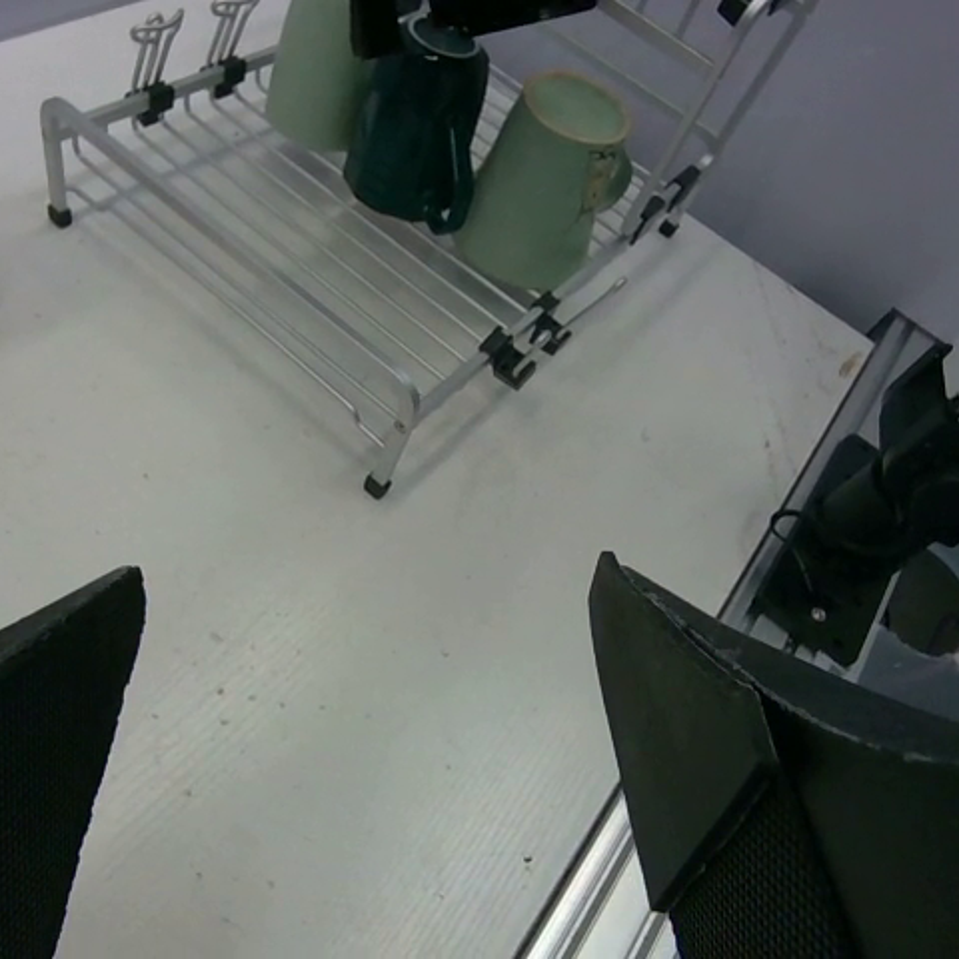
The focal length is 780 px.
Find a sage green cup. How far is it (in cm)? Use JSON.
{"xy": [558, 164], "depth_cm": 48.1}
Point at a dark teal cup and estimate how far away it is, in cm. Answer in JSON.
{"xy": [406, 168], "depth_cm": 52.1}
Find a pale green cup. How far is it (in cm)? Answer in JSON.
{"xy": [318, 90], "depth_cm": 54.0}
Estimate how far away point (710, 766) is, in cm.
8.9
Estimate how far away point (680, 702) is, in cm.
9.8
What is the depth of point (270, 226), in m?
0.585
